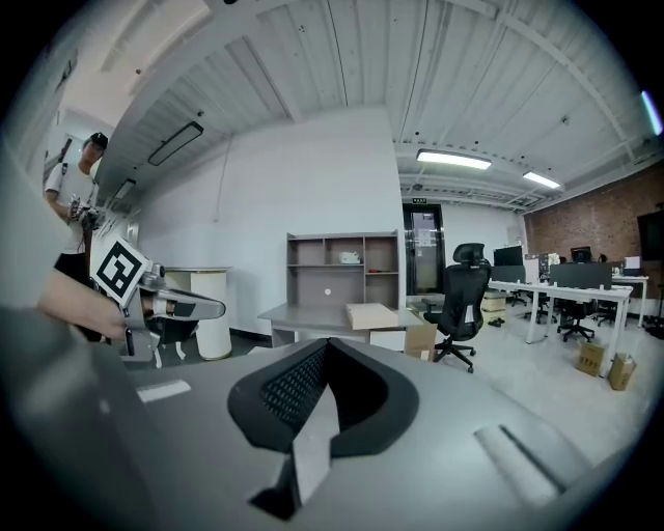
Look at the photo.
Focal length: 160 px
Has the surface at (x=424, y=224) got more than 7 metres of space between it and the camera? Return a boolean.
False
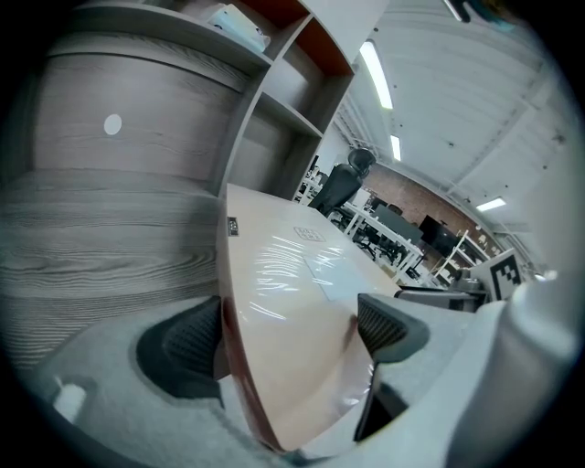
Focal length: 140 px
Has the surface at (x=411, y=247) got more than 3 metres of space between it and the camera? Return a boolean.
False
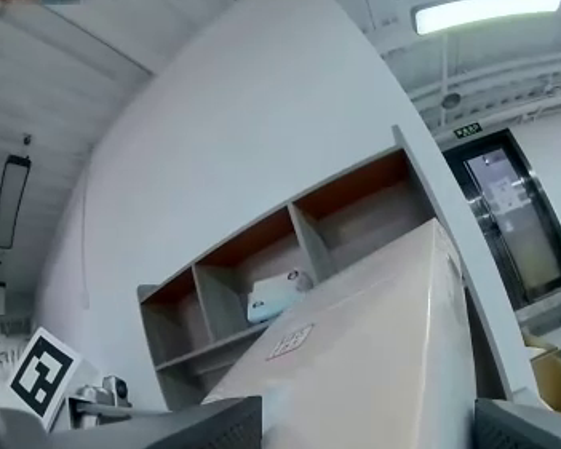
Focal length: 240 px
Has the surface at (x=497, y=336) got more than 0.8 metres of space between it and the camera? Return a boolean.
False
